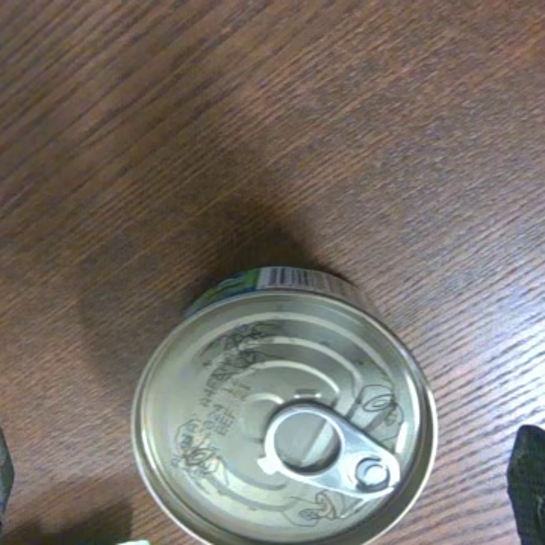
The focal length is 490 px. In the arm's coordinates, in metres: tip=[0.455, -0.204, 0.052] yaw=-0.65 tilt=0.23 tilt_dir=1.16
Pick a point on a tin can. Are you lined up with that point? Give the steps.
Tin can: at (285, 417)
Going straight down, the gripper lands at: (268, 391)
Gap right in the image ≈ 0.004 m
Gap up in the image ≈ -0.007 m
Image right, in the arm's axes = (cos(yaw), sin(yaw)) = (cos(-0.65), sin(-0.65)) = (0.796, -0.605)
Image up, in the arm's axes = (-sin(yaw), cos(yaw)) = (0.605, 0.796)
Move = gap right × image right + gap up × image up = 0.004 × (0.796, -0.605) + (-0.007) × (0.605, 0.796) = (-0.001, -0.008) m
Goal = tip + move = (0.455, -0.204) + (-0.001, -0.008) = (0.454, -0.212) m
Distance to move = √((-0.001)² + (-0.008)²) = 0.008 m
Lined up (within 0.02 m)? 0.008 < 0.02, so yes
